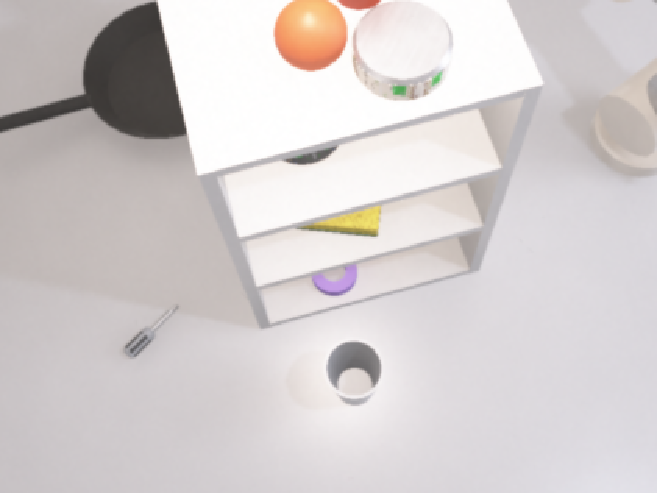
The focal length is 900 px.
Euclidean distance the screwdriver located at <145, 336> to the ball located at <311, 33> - 590 millimeters
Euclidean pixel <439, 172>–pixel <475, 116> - 75 millimeters
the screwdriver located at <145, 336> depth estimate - 1179 millimeters
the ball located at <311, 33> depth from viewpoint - 718 millimeters
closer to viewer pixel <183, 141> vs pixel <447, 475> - pixel <447, 475>
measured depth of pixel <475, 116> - 927 millimeters
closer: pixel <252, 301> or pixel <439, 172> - pixel <439, 172>
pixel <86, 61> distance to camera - 1303 millimeters
